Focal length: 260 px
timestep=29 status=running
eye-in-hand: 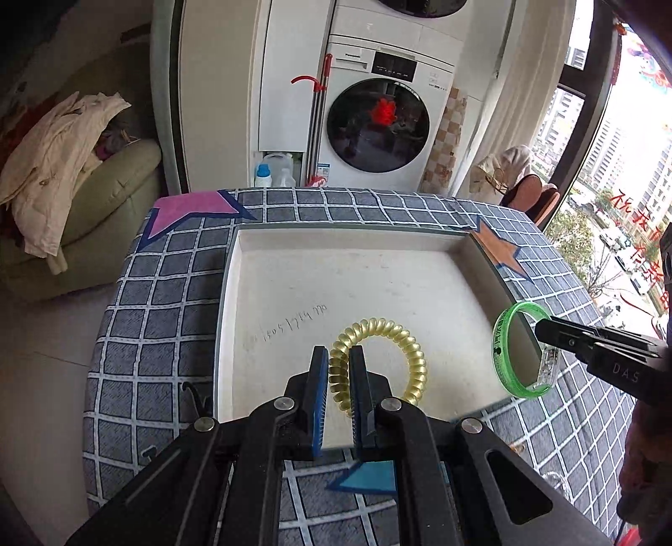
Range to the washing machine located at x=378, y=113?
96.5 centimeters
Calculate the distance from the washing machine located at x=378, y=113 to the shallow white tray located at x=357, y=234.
100.7 centimeters
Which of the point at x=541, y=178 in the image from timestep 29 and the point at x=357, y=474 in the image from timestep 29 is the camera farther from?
the point at x=541, y=178 in the image from timestep 29
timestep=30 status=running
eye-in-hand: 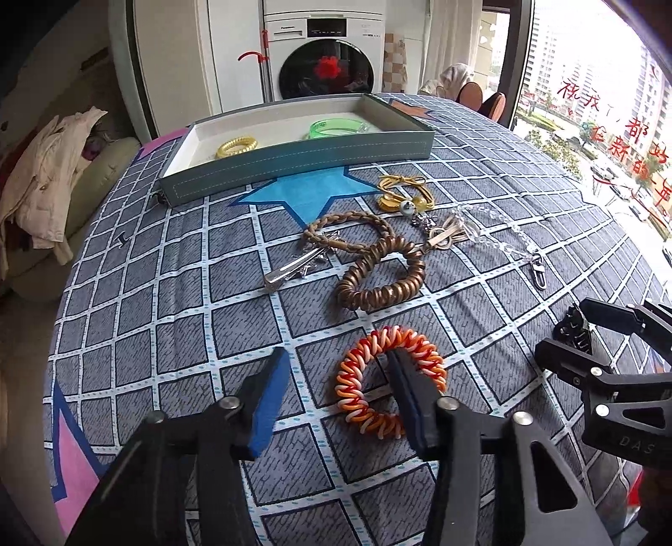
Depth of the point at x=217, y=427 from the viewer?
6.3 centimeters
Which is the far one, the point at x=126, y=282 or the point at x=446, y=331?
the point at x=126, y=282
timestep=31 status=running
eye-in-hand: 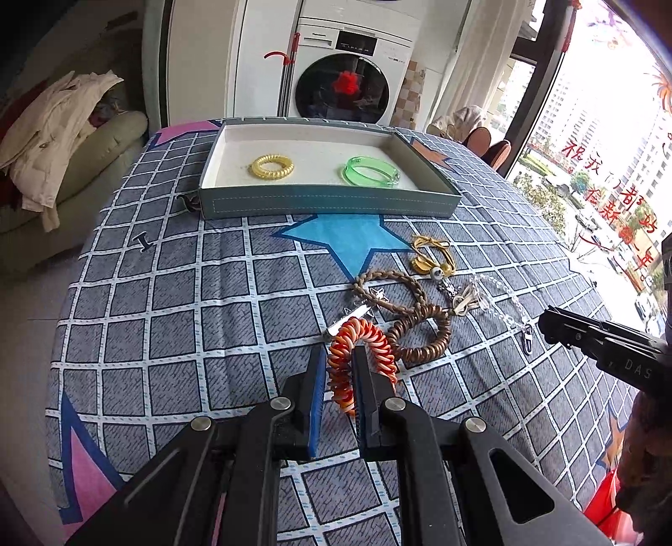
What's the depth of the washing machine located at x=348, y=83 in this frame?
100.6 centimeters
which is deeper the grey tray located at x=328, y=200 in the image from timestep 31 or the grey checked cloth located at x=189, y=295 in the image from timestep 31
the grey tray
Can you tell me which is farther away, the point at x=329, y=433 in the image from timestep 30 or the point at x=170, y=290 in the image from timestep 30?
the point at x=170, y=290 in the image from timestep 30
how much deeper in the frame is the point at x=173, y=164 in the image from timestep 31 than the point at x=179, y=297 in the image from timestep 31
11.5 centimeters
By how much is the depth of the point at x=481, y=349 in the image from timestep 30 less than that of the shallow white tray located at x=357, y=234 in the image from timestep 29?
15.5 centimeters
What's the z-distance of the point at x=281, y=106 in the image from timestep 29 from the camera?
93.0 centimeters
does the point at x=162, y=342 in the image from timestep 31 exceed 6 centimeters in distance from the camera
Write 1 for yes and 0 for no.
1
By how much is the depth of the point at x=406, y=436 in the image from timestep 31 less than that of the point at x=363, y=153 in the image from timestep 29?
105.5 centimeters
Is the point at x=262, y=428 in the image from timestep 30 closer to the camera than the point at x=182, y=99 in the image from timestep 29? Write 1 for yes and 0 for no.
1
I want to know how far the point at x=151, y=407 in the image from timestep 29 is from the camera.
15.2 centimeters
